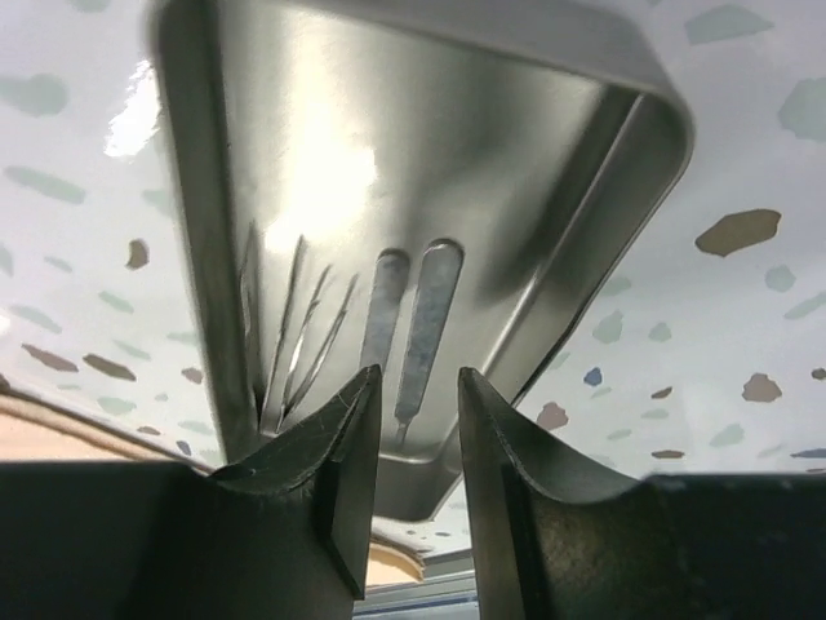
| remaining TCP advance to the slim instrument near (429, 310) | 2.1 cm |
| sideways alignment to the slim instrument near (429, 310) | 0.3 cm right |
